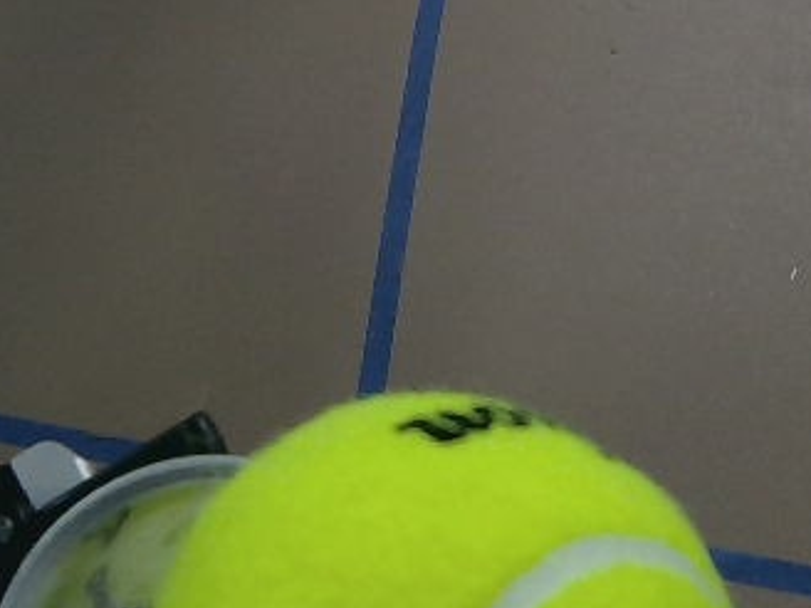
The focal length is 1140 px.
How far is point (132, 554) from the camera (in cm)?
21.1
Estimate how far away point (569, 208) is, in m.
0.43
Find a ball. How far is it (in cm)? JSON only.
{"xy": [428, 582], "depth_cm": 10.8}
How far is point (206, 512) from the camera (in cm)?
12.9
